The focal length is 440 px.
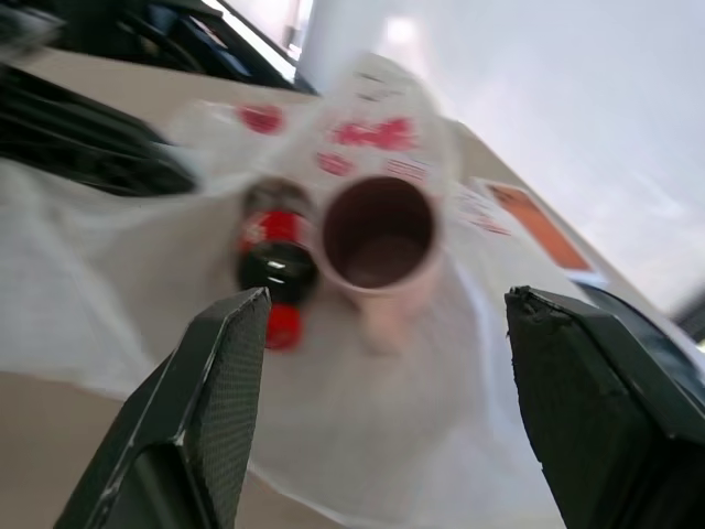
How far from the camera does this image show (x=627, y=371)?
0.06 meters

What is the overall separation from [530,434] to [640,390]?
0.03m

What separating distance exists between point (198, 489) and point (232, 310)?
0.03 meters

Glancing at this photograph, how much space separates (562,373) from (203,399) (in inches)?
2.31

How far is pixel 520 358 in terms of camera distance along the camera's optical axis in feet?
0.31

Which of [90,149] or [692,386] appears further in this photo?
[692,386]

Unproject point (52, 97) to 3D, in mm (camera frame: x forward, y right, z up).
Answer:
(154, -105, 60)

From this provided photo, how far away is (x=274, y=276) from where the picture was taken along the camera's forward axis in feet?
0.84

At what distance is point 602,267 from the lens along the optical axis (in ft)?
1.67

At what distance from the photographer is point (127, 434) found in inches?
2.26

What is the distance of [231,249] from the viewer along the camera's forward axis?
299 millimetres

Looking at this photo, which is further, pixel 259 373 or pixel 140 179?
pixel 140 179

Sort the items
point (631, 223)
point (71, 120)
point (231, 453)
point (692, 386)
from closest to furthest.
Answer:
1. point (231, 453)
2. point (71, 120)
3. point (692, 386)
4. point (631, 223)

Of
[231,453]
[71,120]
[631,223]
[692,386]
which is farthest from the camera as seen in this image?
[631,223]

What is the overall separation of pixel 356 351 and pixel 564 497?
21.4cm

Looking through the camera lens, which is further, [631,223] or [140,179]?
[631,223]

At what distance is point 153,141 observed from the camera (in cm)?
17.3

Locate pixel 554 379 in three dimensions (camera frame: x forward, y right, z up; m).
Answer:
(0.076, 0.037, -0.021)

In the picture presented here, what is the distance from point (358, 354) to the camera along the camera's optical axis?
282mm

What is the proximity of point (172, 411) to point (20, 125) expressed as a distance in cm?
14.3

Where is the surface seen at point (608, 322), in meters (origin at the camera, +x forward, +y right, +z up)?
(0.073, 0.045, -0.010)

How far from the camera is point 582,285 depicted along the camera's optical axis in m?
0.44
